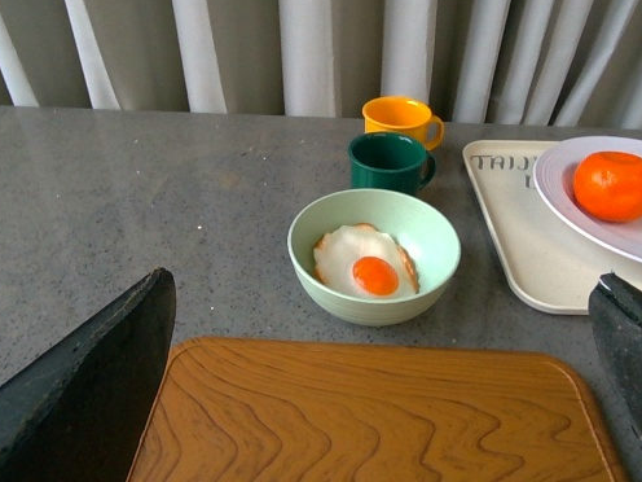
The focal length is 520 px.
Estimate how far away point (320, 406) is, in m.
0.33
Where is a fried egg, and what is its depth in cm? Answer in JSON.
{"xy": [360, 262], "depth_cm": 41.5}
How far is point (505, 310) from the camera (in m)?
0.41
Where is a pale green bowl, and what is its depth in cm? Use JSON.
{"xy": [417, 226], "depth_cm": 43.9}
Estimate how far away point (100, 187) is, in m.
0.55
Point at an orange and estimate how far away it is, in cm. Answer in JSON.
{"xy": [619, 184], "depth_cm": 47.0}
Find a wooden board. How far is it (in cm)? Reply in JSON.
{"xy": [247, 410], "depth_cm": 32.1}
